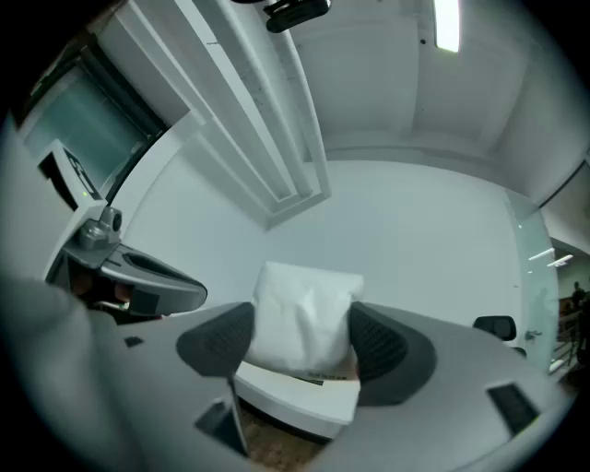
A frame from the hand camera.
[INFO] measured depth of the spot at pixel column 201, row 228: 72.6 cm.
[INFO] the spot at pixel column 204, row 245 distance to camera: 74.8 cm.
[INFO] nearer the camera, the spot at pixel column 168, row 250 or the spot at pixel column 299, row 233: The spot at pixel column 168, row 250.
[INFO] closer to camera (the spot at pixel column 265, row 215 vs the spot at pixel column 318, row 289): The spot at pixel column 318, row 289.
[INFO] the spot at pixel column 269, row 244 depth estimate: 121.8 cm.
